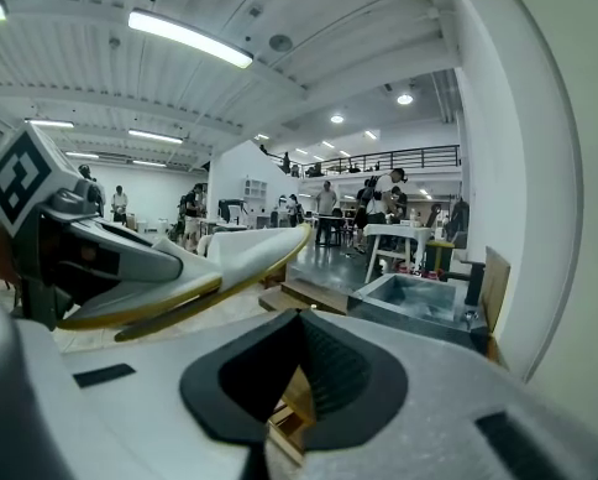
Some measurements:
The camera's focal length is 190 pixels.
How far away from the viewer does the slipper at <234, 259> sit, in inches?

I'd estimate 7.8 in.

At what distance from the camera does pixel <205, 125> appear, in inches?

Roughly 118.5 in.

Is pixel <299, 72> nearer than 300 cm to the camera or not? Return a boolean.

True

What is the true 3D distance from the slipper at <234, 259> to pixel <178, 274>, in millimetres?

That's roughly 59 mm.

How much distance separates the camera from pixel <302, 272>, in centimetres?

Looks like 272.8 cm.

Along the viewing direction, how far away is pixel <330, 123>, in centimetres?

Depth: 601.6 cm.

